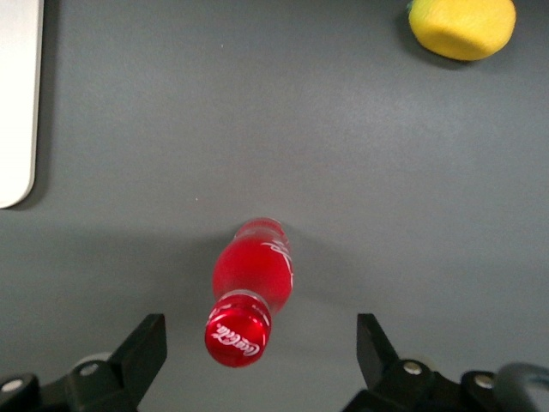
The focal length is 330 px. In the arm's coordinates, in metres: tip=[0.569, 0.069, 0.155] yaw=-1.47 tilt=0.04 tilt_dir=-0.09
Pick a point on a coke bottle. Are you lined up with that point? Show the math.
Coke bottle: pixel (250, 281)
Where the gripper would land: (257, 320)
Error right in the image ≈ -0.005 m
Error up in the image ≈ 0.013 m
Image right, in the arm's axes = (cos(yaw), sin(yaw)) = (cos(-1.47), sin(-1.47)) = (0.101, -0.995)
Image up, in the arm's axes = (-sin(yaw), cos(yaw)) = (0.995, 0.101)
Move = error right × image right + error up × image up = -0.005 × (0.101, -0.995) + 0.013 × (0.995, 0.101) = (0.012, 0.006) m
Target = tip + move = (0.569, 0.069) + (0.012, 0.006) = (0.581, 0.075) m
Distance to move = √(0.012² + 0.006²) = 0.013 m
Lined up (within 0.02 m)? 0.013 < 0.02, so yes
